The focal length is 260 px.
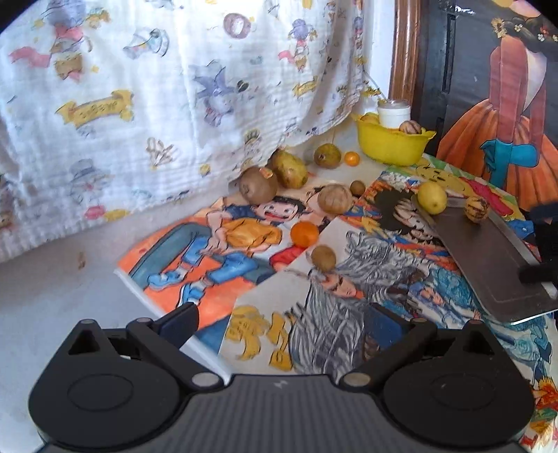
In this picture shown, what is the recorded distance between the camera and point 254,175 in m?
0.36

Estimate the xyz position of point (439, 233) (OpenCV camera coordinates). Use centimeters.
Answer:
(23.4, -1.3, 33.1)

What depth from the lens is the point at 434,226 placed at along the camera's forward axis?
0.34m

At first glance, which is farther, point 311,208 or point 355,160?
point 355,160

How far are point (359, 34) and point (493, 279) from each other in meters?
0.57

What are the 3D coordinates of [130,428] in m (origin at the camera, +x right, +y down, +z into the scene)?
(-0.032, 0.039, 0.037)

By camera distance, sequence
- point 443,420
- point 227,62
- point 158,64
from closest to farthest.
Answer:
point 443,420 → point 158,64 → point 227,62

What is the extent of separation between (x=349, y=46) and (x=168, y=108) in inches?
17.69

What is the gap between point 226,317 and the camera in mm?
213

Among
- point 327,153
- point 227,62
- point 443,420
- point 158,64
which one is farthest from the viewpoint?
point 327,153

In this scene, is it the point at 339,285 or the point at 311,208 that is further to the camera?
the point at 311,208

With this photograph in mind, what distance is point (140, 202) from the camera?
24.5 centimetres

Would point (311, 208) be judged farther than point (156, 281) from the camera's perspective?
Yes

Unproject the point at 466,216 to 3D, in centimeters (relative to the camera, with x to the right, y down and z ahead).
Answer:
(35.0, -4.9, 39.8)

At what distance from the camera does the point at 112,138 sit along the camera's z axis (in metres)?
0.18

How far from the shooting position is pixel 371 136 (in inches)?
21.27

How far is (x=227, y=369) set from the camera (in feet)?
0.58

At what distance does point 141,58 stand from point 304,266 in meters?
0.27

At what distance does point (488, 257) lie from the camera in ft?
0.99

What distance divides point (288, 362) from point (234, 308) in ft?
0.22

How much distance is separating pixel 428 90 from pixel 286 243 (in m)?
0.85

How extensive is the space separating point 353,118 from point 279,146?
269 millimetres

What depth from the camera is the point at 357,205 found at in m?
0.41
